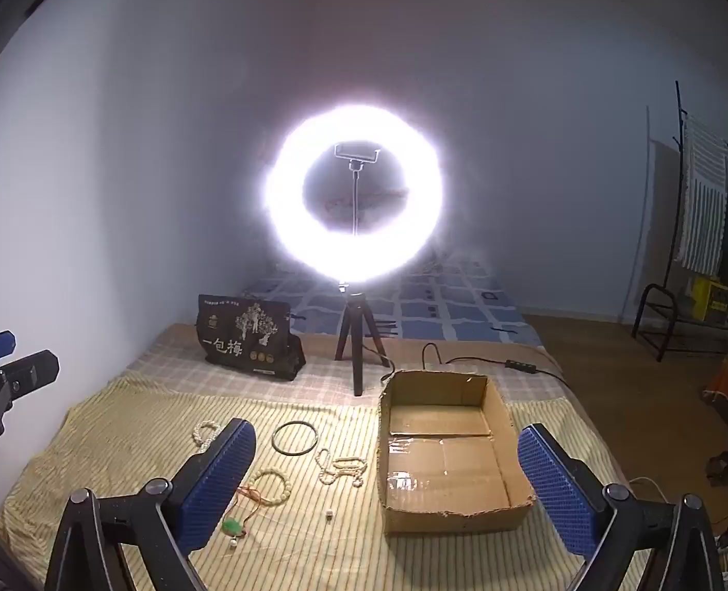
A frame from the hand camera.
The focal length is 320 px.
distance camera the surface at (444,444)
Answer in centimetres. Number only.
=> 40.9
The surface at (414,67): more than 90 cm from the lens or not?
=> Yep.
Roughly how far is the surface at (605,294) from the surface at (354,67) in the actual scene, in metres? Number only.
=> 2.105
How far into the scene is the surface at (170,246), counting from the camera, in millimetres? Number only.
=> 751
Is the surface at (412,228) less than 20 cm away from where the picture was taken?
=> Nope.
